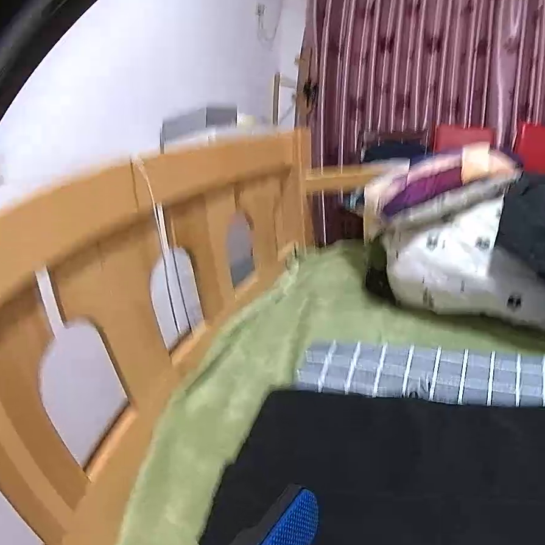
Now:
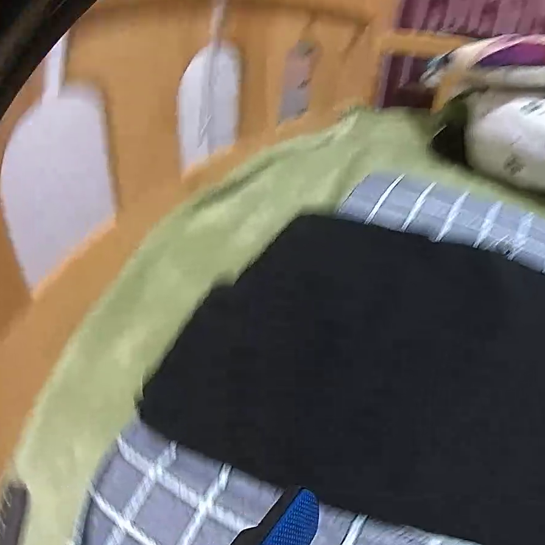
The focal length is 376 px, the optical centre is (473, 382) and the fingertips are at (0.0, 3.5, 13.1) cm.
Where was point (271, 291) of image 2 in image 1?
[265, 458]
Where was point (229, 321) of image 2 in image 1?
[241, 492]
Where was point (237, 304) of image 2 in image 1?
[243, 479]
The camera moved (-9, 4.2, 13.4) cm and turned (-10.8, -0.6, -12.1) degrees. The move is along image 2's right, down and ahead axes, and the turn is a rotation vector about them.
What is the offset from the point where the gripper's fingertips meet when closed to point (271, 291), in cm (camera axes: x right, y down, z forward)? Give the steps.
Match in image 1: (265, 458)
Lens distortion: too large to triangulate
Depth by eye ≈ 25.2 cm
Right of the camera ≈ -15.5 cm
Down from the camera ≈ -6.9 cm
Offset = (right, down, depth) − fingertips = (-15.5, -6.9, 25.2) − (0.0, 3.5, 13.1) = (-15.5, -10.4, 12.1) cm
Would the fingertips close on that exact spot? no
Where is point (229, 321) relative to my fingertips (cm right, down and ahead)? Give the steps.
Match in image 1: (241, 492)
Lens distortion: too large to triangulate
Depth by eye ≈ 21.5 cm
Right of the camera ≈ -16.7 cm
Down from the camera ≈ -4.2 cm
Offset = (right, down, depth) − fingertips = (-16.7, -4.2, 21.5) − (0.0, 3.5, 13.1) = (-16.7, -7.7, 8.4) cm
Would the fingertips close on that exact spot? no
